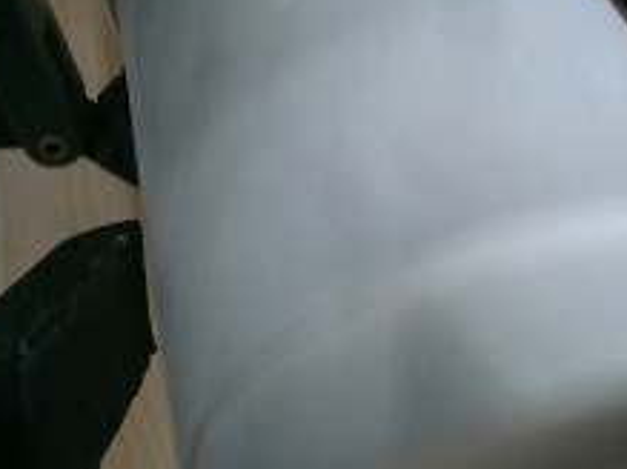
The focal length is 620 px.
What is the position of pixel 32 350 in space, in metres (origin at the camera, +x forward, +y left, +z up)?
(0.062, 0.027, -0.011)

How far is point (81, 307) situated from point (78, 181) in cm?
12.1

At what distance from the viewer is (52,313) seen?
0.225ft

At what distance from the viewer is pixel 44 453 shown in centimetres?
6.3

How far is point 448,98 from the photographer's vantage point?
64mm

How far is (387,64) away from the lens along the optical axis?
0.066 meters

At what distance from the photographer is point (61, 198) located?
0.182 m

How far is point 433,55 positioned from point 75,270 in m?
0.050

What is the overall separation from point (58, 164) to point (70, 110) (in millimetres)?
13

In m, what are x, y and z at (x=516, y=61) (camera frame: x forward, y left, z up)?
(0.065, -0.022, 0.019)

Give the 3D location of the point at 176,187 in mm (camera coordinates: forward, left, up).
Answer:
(78, 17, 6)

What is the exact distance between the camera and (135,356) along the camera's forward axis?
8.8 cm

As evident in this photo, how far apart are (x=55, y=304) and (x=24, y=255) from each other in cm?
12.1

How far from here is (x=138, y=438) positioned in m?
0.181

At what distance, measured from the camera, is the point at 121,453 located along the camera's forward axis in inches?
7.08

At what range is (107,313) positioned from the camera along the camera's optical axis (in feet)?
0.256
